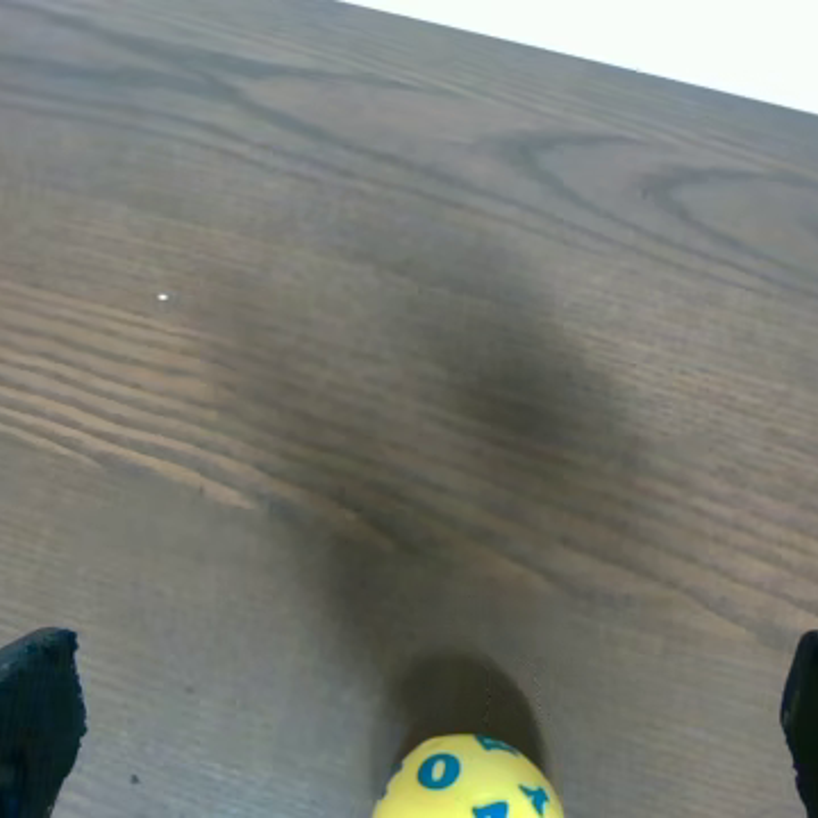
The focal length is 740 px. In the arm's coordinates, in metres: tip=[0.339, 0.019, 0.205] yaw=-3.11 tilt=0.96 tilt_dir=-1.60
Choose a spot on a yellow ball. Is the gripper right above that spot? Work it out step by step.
Yellow ball: at (466, 775)
Going straight down, the gripper lands at: (369, 763)
Error right in the picture ≈ 0.029 m
Error up in the picture ≈ -0.006 m
Picture right, in the arm's axes = (cos(yaw), sin(yaw)) = (cos(-3.11), sin(-3.11)) = (-1.000, -0.032)
Picture up, in the arm's axes = (-sin(yaw), cos(yaw)) = (0.032, -1.000)
Move = error right * picture right + error up * picture up = 0.029 * (-1.000, -0.032) + (-0.006) * (0.032, -1.000) = (-0.029, 0.005) m
Goal = tip + move = (0.339, 0.019) + (-0.029, 0.005) = (0.310, 0.024) m
Length of the move = sqrt((-0.029)^2 + 0.005^2) = 0.029 m
Lined up (within 0.02 m)? 0.029 >= 0.02, so no
